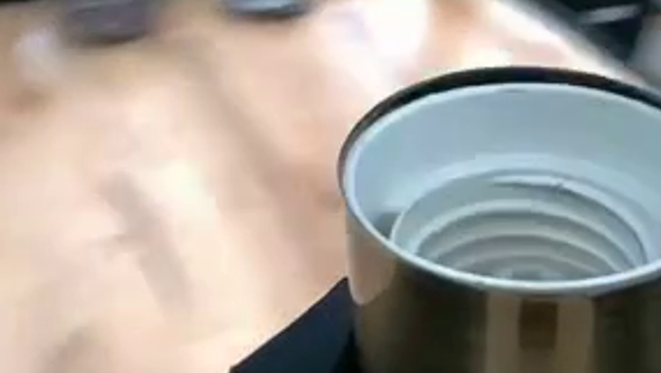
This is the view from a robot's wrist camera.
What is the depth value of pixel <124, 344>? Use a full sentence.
From the viewpoint of this photo, pixel <124, 344> is 276 mm away.

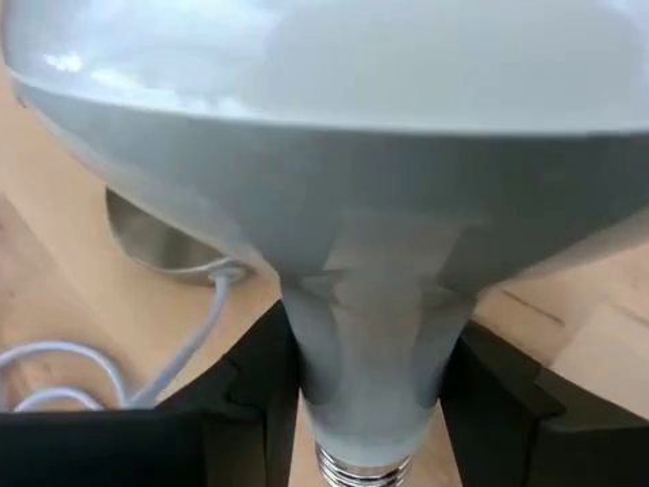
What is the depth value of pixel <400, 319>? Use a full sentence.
From the viewpoint of this photo, pixel <400, 319> is 65 mm away.

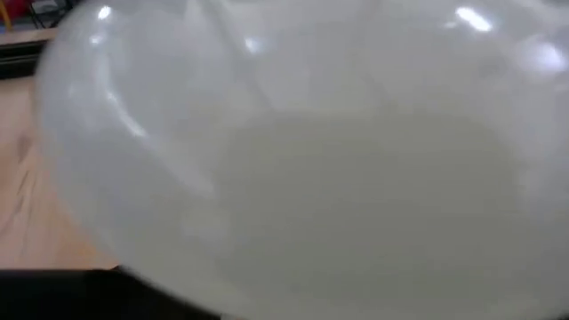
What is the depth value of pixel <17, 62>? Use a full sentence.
From the viewpoint of this photo, pixel <17, 62> is 384 mm away.

